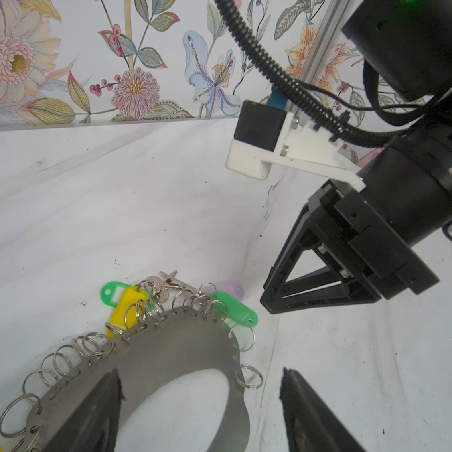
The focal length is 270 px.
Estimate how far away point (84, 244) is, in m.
0.28
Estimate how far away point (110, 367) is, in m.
0.20
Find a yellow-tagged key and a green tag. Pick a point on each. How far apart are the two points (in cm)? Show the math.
Yellow-tagged key: at (135, 294), depth: about 24.8 cm
Green tag: at (242, 315), depth: about 25.9 cm
Difference in the image plane: about 10.2 cm
Depth difference = 25.9 - 24.8 = 1.1 cm
Straight-line distance = sqrt(difference in the image plane^2 + depth difference^2) = sqrt(10.2^2 + 1.1^2) = 10.3 cm
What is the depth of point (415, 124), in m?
0.17
